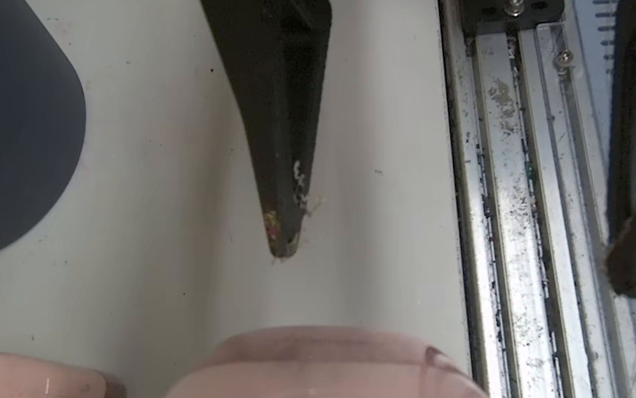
Looking through the camera, the spot at pixel (430, 194) is about 33.2 centimetres away.
The photo places the spot at pixel (512, 347) at a depth of 28.6 centimetres.
distance from the spot at pixel (30, 175) to the spot at pixel (512, 347) is roughly 32.9 centimetres
From the look of it, the spot at pixel (82, 194) is 36.5 centimetres from the camera.
Relative to the camera, the spot at pixel (30, 175) sits at a depth of 33.7 centimetres.
Between the spot at pixel (142, 236) and the spot at pixel (106, 38), the one lying at greater depth is the spot at pixel (106, 38).
